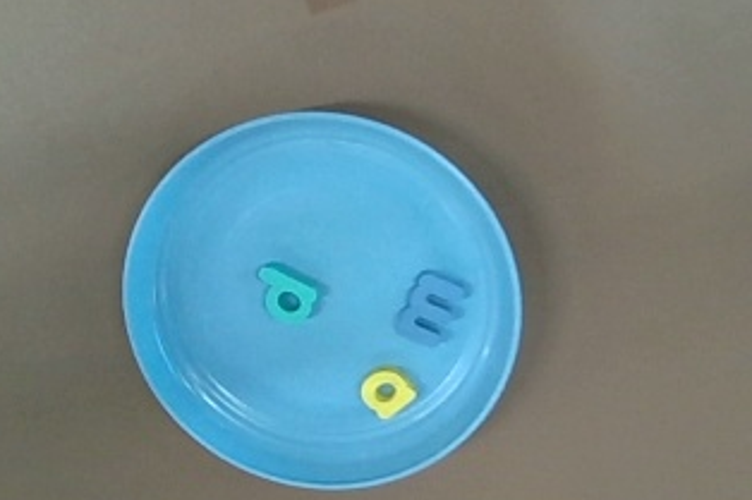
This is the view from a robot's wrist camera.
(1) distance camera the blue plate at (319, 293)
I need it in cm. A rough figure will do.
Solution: 47 cm
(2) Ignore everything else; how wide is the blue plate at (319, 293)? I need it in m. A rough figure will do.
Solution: 0.20 m
